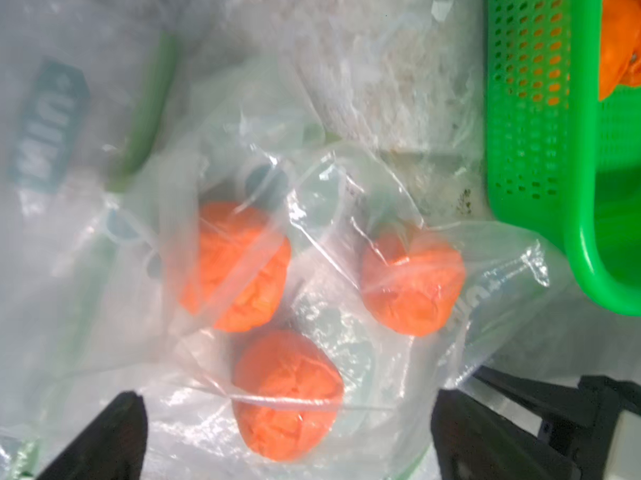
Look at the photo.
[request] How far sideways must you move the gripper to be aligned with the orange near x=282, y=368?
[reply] left by 0.4 cm
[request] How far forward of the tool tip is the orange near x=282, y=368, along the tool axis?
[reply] 8.3 cm
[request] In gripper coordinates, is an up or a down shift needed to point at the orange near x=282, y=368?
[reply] down
